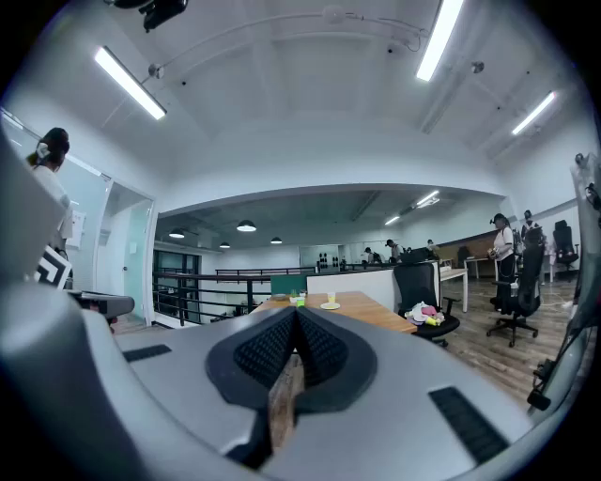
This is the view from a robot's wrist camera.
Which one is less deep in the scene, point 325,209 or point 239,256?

point 325,209

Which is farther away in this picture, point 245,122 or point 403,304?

point 245,122

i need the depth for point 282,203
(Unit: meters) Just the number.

4.76

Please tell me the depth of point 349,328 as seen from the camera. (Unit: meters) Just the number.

0.07

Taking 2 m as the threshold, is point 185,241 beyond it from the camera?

Yes.

